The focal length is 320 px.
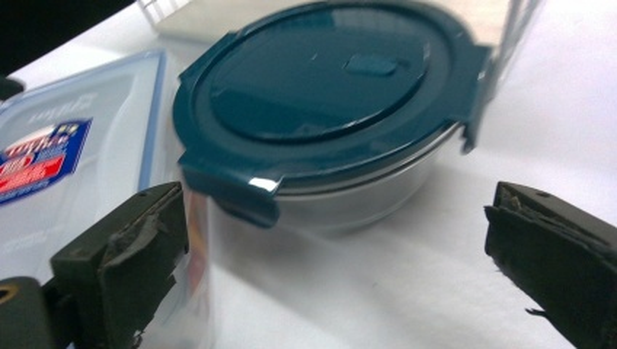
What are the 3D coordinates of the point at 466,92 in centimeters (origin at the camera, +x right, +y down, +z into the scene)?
(6.4, -3.3, 12.7)

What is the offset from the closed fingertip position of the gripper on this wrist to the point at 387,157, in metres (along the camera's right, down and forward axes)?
(0.021, -0.013, 0.004)

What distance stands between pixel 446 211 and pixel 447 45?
0.272 feet

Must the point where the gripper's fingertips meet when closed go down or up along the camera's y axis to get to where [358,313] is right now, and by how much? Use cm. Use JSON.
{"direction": "down", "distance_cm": 5.7}

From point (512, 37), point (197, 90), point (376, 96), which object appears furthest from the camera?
point (512, 37)

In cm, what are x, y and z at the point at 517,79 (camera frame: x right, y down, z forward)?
(14.3, -6.5, 21.4)

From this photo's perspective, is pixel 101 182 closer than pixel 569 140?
Yes

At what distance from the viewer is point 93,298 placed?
0.188ft

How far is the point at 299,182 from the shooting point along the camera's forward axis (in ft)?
0.391

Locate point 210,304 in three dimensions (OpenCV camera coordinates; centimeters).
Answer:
(-5.0, 6.7, 16.2)

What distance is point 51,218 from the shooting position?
0.132 meters

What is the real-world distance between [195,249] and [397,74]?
0.143 m

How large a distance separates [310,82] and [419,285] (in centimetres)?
10.8

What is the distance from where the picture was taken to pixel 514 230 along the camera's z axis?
0.079 m

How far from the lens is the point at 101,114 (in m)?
0.172

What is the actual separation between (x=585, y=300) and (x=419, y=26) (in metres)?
0.144

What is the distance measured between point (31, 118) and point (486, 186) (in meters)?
0.264

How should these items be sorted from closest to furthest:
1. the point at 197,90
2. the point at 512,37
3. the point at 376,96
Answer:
the point at 376,96 → the point at 197,90 → the point at 512,37

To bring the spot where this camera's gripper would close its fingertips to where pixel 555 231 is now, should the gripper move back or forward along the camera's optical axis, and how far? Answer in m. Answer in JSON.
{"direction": "back", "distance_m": 0.044}

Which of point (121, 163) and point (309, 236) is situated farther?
point (309, 236)

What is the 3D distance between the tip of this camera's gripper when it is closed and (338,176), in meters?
0.008

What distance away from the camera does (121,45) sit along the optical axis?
0.407 metres

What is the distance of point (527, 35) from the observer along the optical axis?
0.787 feet

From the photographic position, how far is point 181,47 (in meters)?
0.365

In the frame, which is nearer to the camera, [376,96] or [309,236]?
[376,96]

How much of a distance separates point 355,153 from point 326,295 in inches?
2.94

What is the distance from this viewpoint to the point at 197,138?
0.144 m
